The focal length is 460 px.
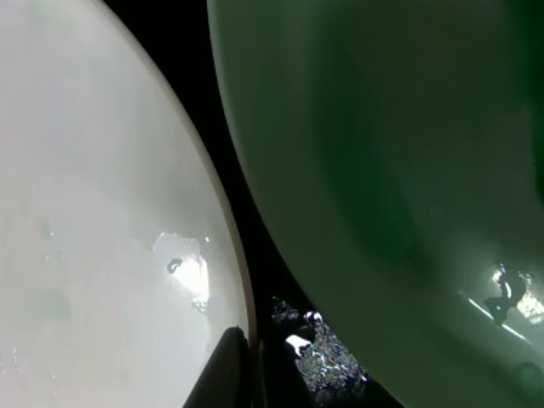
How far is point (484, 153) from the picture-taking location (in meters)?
0.086

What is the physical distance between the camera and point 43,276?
0.119 metres

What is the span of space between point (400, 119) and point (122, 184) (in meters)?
0.063

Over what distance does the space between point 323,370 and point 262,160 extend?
0.056 meters

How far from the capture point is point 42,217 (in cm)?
11.4

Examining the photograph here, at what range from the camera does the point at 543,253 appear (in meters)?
0.089

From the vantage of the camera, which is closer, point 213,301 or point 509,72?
point 509,72

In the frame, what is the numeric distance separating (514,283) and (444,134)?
32mm

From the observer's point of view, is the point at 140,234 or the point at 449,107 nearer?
the point at 449,107

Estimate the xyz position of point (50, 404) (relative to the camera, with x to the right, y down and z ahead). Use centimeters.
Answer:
(-6.4, 5.8, 13.0)

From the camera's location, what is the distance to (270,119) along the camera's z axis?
0.085 metres

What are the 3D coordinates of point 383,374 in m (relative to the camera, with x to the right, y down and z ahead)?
(0.021, 0.032, 0.090)

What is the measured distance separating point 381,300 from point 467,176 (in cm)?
2.8

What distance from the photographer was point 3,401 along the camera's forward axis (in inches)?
5.27

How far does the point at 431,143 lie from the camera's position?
0.087 metres

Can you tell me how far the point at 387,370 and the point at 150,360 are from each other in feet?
0.200

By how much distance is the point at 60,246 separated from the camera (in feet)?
0.377

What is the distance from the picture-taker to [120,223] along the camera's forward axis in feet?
0.360

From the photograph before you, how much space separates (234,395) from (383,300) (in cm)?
3.8

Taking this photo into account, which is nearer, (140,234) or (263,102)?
(263,102)

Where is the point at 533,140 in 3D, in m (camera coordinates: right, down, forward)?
(0.045, -0.011, 0.083)
